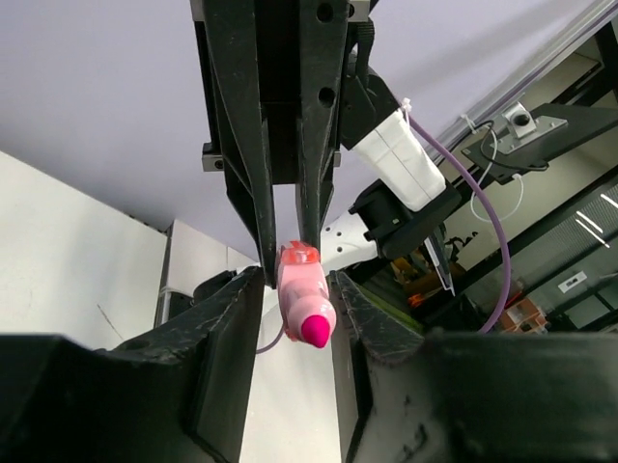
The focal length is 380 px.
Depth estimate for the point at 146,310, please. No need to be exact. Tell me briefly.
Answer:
Maybe 58 centimeters.
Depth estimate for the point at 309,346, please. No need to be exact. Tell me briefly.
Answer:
Maybe 84 centimeters.
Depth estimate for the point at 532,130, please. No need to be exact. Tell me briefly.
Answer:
Maybe 71 centimeters.
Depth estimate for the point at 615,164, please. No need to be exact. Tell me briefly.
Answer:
Maybe 311 centimeters.
